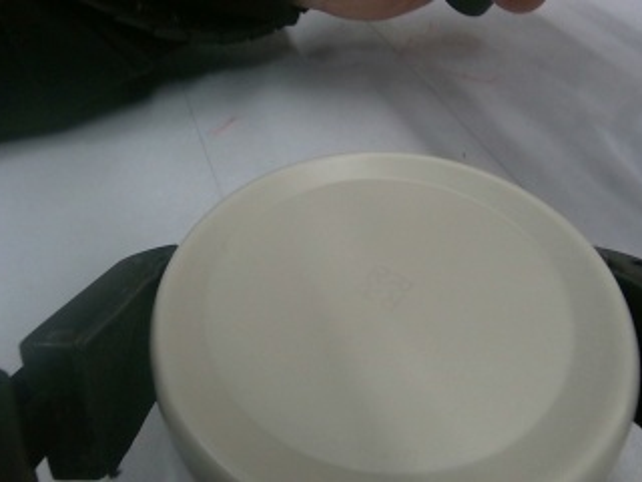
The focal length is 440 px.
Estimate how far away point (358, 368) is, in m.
0.064
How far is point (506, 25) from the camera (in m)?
0.201
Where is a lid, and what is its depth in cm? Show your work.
Position in the image: (394, 310)
Endpoints: (153, 317), (628, 317)
Size in the image = 628 - 153 = 475 px
Real size: about 7.4 cm
Depth = focal length * real size / size in the image = 440 * 7.4 / 475 = 6.9 cm
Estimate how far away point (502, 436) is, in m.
0.057
